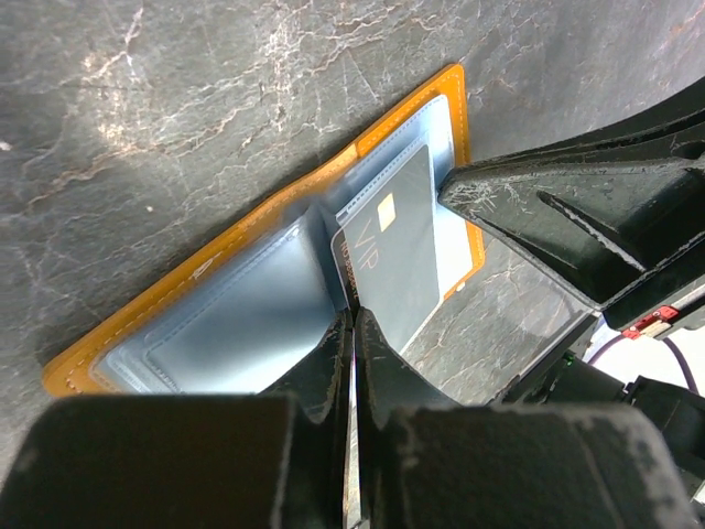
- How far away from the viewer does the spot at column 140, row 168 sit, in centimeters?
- Estimated at 9.6 cm.
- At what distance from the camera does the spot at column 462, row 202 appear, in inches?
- That's 6.5 in.
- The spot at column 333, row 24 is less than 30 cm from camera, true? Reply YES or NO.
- YES
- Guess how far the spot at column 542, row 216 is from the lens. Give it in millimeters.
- The spot at column 542, row 216 sits about 162 mm away.
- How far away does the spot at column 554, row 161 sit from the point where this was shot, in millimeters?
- Maybe 153 mm.
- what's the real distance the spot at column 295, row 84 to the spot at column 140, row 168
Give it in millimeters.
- 46 mm
